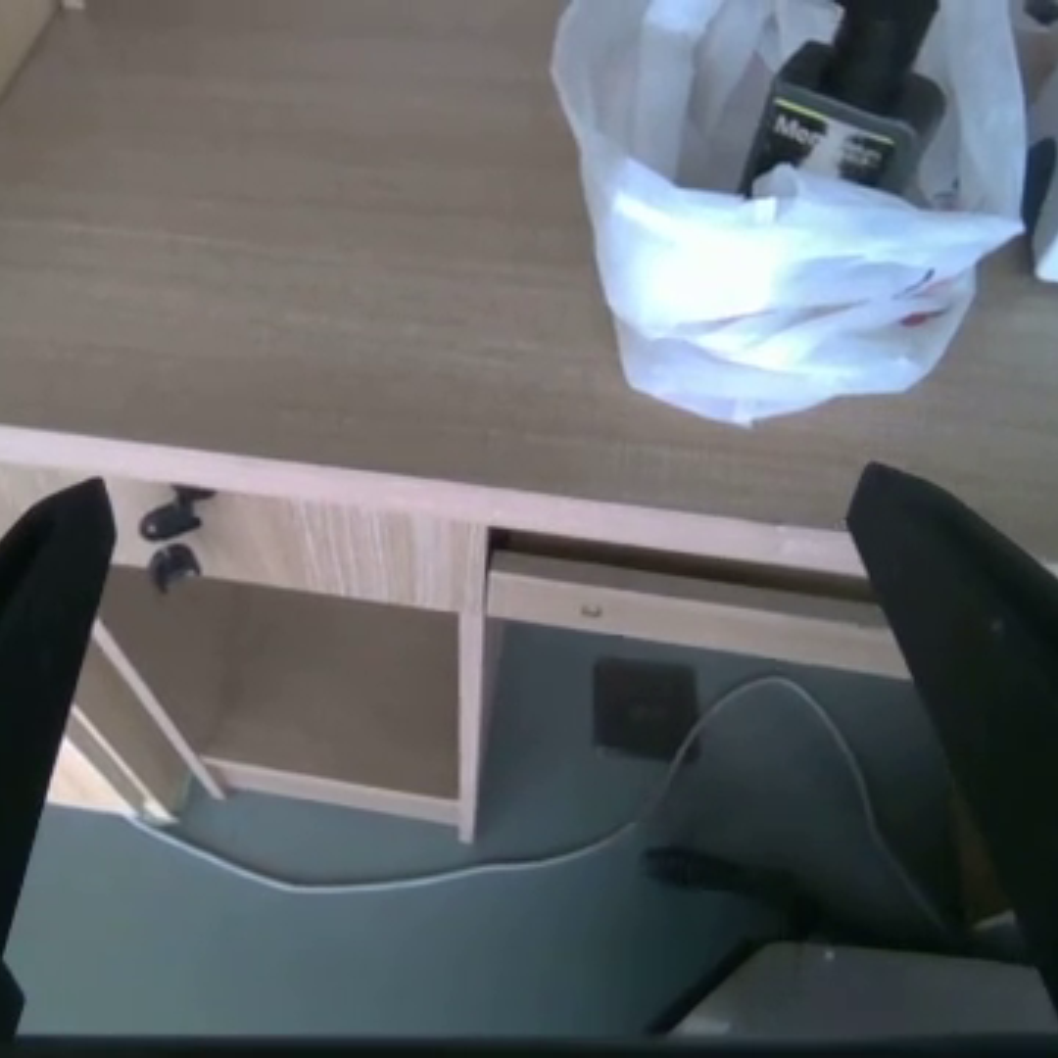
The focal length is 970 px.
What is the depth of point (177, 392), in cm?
41.4
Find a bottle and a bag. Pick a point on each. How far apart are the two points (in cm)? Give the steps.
Bottle: pixel (853, 113), depth ≈ 34.6 cm
Bag: pixel (789, 292), depth ≈ 35.2 cm
Gap in the image plane ≈ 6.7 cm
Depth gap = 35.2 − 34.6 = 0.6 cm
Straight-line distance = √(gap in the image plane² + depth gap²) = √(6.7² + 0.6²) = 6.7 cm
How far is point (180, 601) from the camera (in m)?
0.786
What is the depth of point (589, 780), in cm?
96.2
